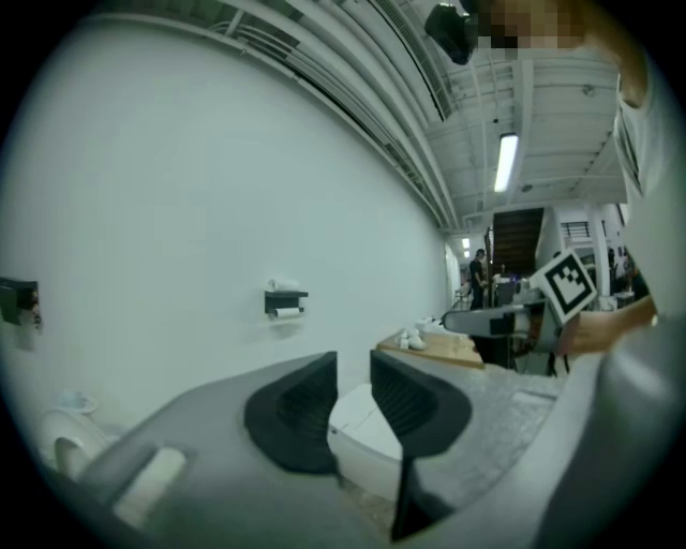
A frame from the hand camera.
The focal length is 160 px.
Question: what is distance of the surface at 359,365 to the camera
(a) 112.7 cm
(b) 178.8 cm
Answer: a

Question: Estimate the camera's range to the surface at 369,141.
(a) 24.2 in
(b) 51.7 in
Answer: b

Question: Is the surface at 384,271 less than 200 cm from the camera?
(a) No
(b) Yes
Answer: b

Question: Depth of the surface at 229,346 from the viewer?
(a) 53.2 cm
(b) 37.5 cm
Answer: a

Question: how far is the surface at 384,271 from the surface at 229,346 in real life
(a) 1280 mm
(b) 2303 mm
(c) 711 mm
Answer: a

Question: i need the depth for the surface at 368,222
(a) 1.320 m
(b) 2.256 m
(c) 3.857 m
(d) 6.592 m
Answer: a

